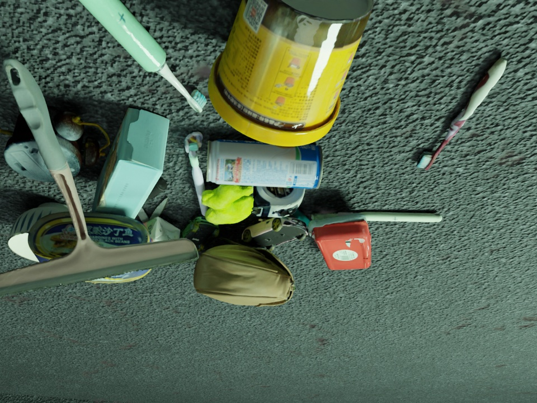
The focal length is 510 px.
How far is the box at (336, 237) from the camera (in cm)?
78.3
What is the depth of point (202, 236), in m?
0.77
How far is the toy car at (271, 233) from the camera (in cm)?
77.3
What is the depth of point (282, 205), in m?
0.74
